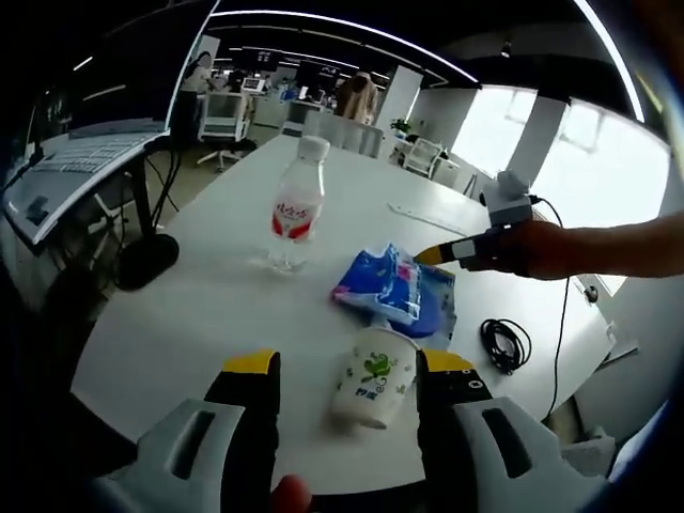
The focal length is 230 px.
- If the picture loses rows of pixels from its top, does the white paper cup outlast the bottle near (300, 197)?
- Yes
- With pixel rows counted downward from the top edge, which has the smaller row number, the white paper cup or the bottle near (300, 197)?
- The bottle
